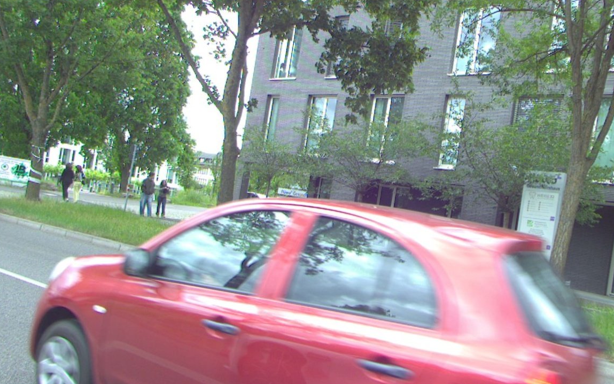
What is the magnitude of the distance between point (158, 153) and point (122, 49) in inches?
757

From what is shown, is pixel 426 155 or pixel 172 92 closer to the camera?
pixel 426 155

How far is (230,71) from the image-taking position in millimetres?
11959

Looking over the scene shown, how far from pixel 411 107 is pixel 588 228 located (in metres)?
7.85

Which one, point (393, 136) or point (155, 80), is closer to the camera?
point (393, 136)

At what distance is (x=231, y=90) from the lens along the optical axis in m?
12.1

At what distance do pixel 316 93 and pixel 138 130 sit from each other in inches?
733

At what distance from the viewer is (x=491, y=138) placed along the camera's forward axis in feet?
50.2

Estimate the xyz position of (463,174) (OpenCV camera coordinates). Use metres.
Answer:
(4.83, -0.52, 15.83)

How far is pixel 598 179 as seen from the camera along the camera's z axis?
42.8ft

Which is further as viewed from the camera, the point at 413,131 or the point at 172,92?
the point at 172,92

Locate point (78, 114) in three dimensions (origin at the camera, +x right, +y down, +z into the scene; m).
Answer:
(-13.06, -4.28, 32.20)

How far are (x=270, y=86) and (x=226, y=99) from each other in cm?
1427

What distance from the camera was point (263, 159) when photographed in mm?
21033

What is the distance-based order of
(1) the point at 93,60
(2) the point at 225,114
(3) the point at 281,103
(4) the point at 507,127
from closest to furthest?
(2) the point at 225,114, (4) the point at 507,127, (1) the point at 93,60, (3) the point at 281,103

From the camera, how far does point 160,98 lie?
35515mm

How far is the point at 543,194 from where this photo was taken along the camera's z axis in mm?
12827

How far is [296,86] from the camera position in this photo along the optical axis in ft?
81.8

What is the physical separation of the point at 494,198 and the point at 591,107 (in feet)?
22.0

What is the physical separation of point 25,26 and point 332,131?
9965 mm

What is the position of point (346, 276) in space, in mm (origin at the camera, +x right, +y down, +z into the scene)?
(292, 605, 3884)

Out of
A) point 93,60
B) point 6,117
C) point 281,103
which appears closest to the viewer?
point 93,60

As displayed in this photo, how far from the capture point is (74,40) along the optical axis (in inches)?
741
